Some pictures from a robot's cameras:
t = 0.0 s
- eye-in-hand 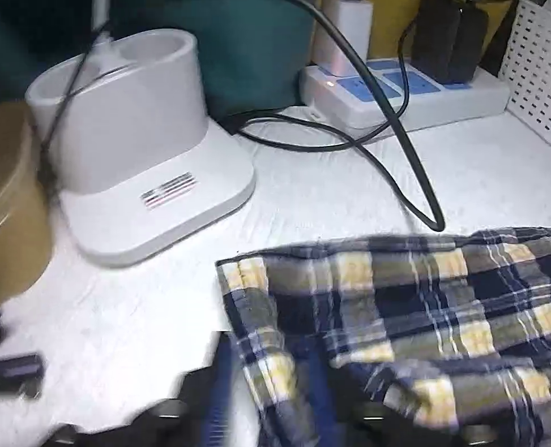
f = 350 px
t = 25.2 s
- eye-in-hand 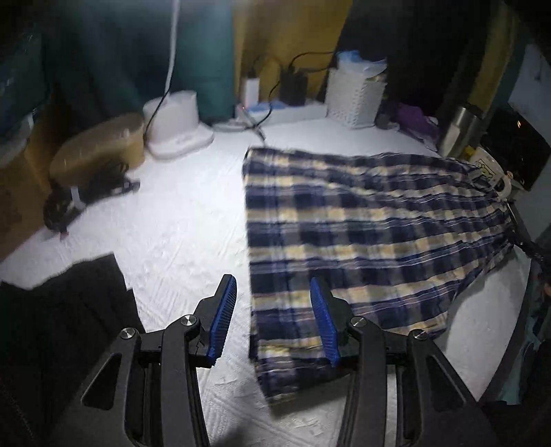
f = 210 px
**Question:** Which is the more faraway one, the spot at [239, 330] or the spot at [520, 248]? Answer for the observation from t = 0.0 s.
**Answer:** The spot at [520, 248]

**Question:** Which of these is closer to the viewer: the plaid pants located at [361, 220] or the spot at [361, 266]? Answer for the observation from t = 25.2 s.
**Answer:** The spot at [361, 266]

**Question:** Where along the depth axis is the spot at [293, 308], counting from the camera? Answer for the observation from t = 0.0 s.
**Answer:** Roughly 121 millimetres

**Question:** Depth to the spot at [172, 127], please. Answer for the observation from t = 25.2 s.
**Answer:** Roughly 273 millimetres

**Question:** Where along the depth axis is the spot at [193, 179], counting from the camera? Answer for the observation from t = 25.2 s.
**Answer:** Roughly 246 millimetres

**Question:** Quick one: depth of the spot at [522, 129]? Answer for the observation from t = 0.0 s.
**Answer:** Roughly 232 millimetres

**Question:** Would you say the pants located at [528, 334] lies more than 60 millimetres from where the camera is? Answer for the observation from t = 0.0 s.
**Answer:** Yes

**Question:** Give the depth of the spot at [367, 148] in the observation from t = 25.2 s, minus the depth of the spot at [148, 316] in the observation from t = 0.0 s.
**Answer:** 219 millimetres

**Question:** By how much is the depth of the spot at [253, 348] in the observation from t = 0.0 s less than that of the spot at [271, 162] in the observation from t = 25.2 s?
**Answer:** 142 millimetres

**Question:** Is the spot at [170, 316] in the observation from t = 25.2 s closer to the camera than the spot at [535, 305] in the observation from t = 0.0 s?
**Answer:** No

